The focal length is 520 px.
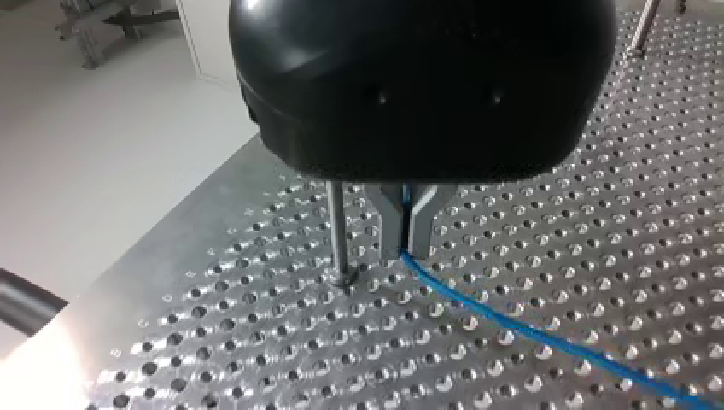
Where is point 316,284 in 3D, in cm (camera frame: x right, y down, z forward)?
(-3.1, 3.8, 31.1)

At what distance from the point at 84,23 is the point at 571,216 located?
1914 mm

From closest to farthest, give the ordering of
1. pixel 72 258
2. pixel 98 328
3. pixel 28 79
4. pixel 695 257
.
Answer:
pixel 98 328 < pixel 695 257 < pixel 72 258 < pixel 28 79

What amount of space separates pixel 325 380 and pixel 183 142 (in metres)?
1.411

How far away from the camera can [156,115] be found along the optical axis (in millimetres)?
1640

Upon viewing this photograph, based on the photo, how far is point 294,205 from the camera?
1.181 ft

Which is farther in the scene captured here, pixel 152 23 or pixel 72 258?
pixel 152 23

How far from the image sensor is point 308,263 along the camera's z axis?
0.323 meters

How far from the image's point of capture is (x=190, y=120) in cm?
161.4

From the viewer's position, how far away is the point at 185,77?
179.1cm

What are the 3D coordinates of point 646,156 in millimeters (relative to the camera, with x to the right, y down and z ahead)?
(209, -49, 391)

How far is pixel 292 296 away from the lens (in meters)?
0.305

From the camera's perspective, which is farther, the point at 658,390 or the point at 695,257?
the point at 695,257

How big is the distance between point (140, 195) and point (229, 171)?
44.37 inches

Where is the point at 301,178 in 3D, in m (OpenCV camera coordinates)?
(-0.049, -0.031, 0.379)

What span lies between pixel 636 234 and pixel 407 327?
0.548 ft

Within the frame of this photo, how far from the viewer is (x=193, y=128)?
158.5 cm

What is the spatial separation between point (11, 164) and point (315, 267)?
1542mm

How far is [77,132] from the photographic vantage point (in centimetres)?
159.1

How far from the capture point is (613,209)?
1.153ft

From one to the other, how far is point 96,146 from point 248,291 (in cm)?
146.1

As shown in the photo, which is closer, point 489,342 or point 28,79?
point 489,342

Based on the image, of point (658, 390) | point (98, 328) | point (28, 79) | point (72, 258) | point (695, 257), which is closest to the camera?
point (658, 390)
